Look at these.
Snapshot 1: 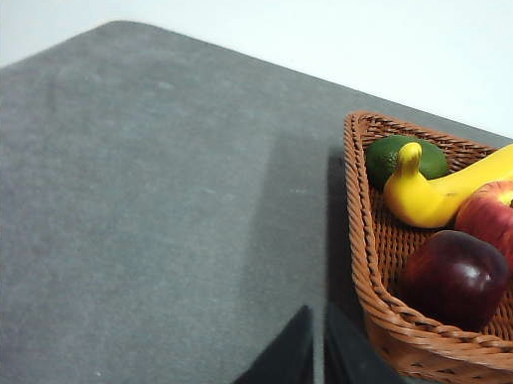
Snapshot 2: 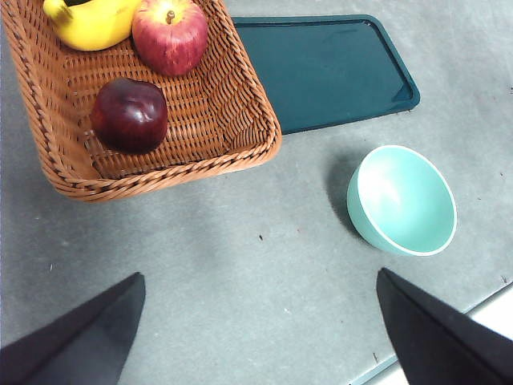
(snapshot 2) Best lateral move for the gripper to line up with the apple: left.
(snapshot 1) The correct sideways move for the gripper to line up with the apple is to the right.
